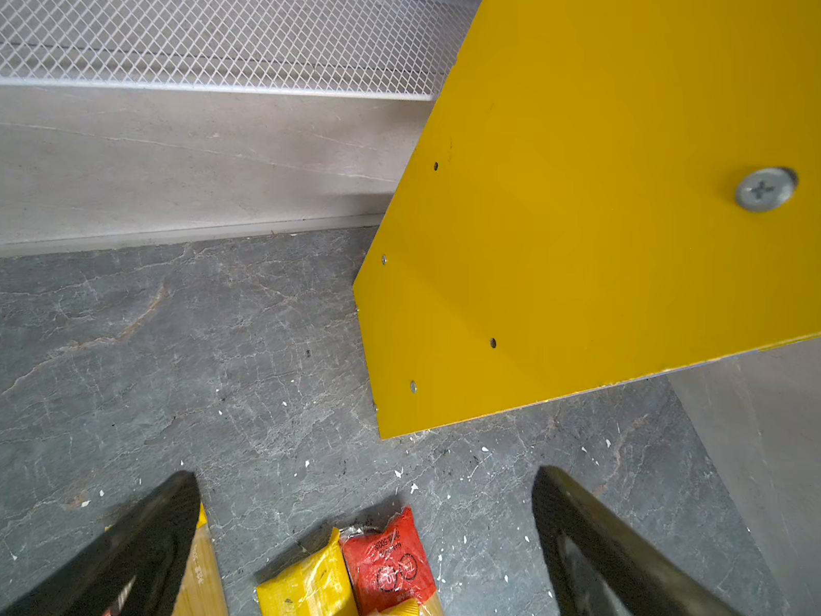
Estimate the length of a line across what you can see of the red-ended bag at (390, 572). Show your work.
Real size ≈ 7.9 cm
Opposite edges: (354, 585), (427, 561)
Size in the image = √((427 - 354)² + (585 - 561)²) = 77 px
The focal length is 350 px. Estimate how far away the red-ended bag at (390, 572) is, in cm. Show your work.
Distance from the camera = focal length · real size / size in the image = 350 · 7.9 / 77 = 35.9 cm
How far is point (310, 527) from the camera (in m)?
0.378
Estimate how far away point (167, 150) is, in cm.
38.0
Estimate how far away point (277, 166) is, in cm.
44.4
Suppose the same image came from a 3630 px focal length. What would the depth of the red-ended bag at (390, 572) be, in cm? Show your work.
Distance from the camera = focal length · real size / size in the image = 3630 · 7.9 / 77 = 372.4 cm
